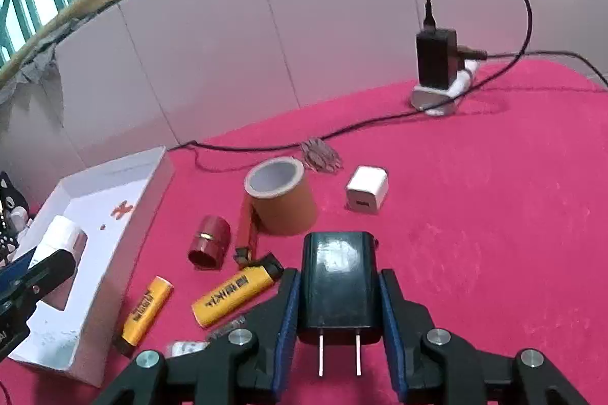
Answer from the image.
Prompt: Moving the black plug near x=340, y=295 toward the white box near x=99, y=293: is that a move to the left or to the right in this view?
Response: Left.

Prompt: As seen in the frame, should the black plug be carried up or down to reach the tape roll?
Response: Up.

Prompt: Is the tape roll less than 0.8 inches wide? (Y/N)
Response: N.

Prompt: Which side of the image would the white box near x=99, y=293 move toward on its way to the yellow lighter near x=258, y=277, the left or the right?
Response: Right.

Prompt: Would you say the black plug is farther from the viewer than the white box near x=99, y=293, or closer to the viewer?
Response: Closer.

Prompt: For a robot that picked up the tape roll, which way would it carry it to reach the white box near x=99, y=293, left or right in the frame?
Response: Left.

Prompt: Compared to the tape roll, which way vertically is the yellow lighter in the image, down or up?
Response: Down.

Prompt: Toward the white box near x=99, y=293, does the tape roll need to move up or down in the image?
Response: Down.

